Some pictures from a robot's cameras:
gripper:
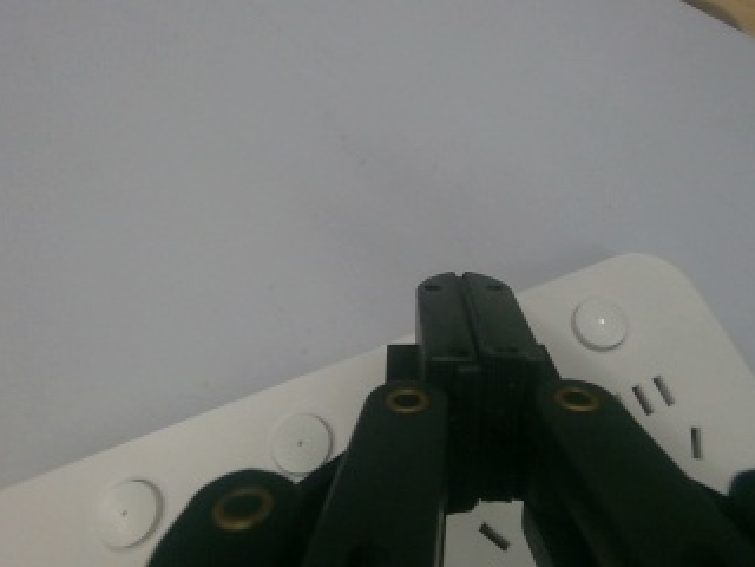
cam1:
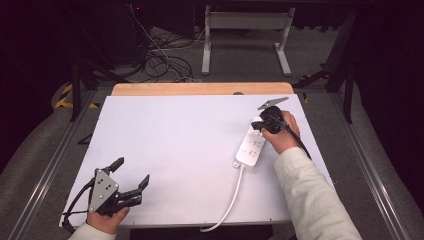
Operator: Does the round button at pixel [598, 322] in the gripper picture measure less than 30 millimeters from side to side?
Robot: Yes
